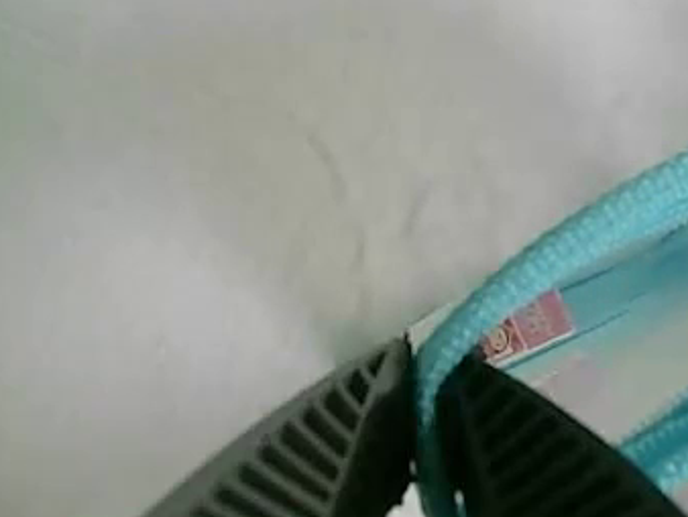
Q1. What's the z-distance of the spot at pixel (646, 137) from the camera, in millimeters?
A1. Close to 322 millimeters.

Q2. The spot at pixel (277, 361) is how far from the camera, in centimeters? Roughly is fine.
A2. Its depth is about 31 centimeters.

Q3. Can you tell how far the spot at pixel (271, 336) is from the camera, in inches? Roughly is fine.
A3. That's 12 inches.

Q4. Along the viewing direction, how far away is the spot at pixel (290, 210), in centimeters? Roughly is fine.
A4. Roughly 32 centimeters.

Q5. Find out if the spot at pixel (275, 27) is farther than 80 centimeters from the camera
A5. Nope

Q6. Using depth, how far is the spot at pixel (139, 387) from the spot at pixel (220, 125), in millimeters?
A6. roughly 92 millimeters

